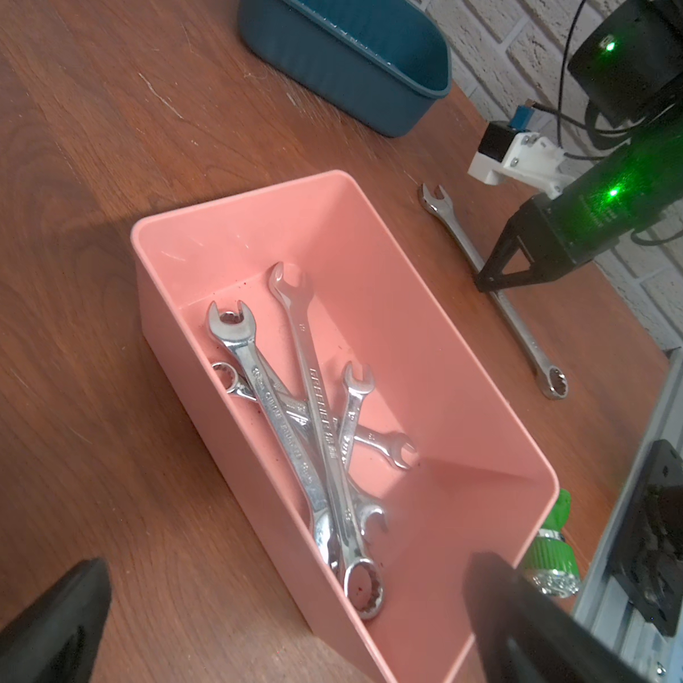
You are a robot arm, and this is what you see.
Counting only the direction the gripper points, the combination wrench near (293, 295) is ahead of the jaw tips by 22 cm.
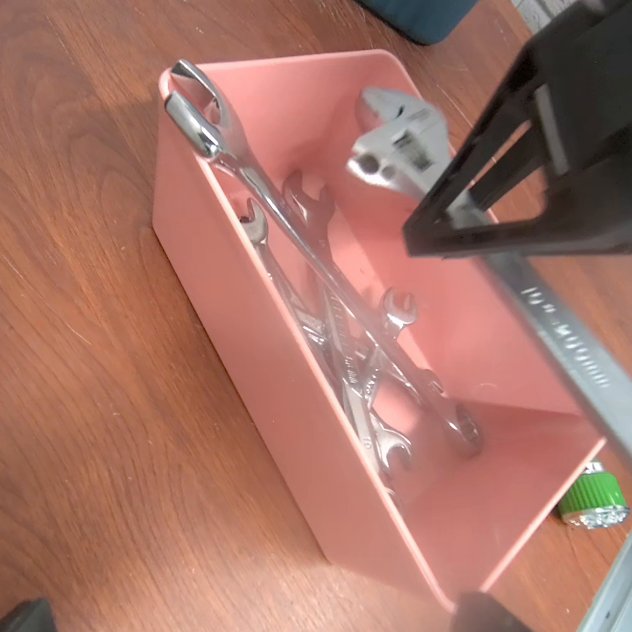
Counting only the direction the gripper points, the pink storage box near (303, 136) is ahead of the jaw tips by 24 cm.
